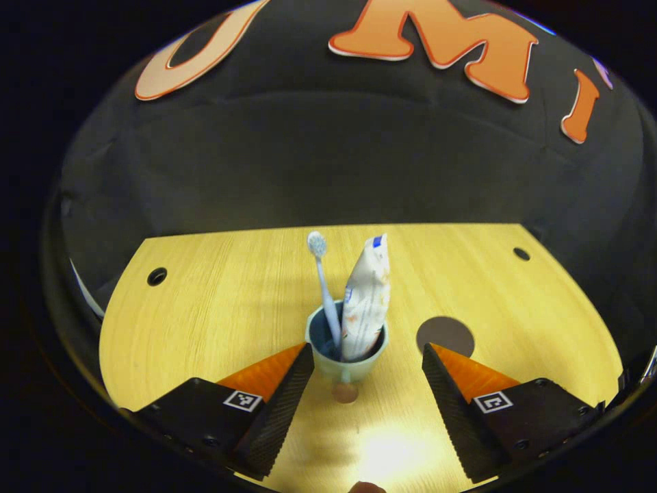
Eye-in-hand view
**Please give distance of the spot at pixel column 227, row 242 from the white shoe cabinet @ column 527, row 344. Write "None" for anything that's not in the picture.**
None

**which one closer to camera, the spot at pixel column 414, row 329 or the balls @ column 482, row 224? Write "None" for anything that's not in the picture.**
None

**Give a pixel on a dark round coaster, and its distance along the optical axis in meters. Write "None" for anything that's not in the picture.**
column 445, row 334, 0.268 meters

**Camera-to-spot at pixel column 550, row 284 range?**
0.313 meters

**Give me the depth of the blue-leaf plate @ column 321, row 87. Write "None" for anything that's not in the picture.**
None

